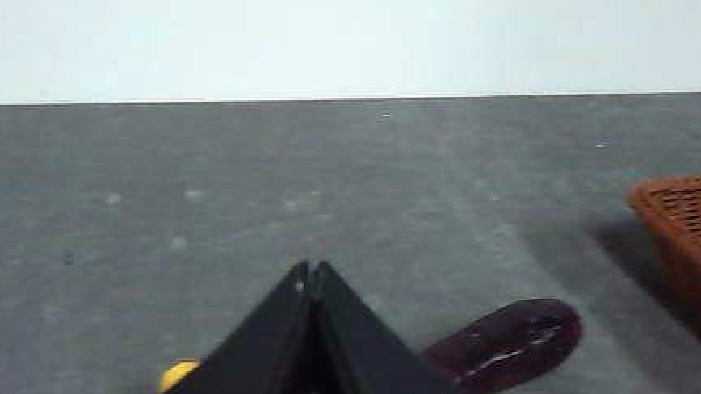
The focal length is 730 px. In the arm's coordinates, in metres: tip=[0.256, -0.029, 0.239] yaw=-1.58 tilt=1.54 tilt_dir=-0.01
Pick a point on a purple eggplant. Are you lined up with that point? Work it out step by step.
Purple eggplant: pixel (512, 346)
Going straight down, the gripper lands: below the picture
Gap right in the picture ≈ 0.131 m
Gap up in the picture ≈ 0.232 m
Picture right, in the arm's axes = (cos(yaw), sin(yaw)) = (cos(-1.58), sin(-1.58)) = (-0.009, -1.000)
Picture up, in the arm's axes = (-sin(yaw), cos(yaw)) = (1.000, -0.009)
Move = gap right × picture right + gap up × picture up = 0.131 × (-0.009, -1.000) + 0.232 × (1.000, -0.009) = (0.231, -0.133) m
New position = tip + move = (0.256, -0.029) + (0.231, -0.133) = (0.487, -0.162) m
Length of the move = √(0.231² + (-0.133)²) = 0.267 m
Lined up (within 0.02 m)? 0.267 ≥ 0.02, so no
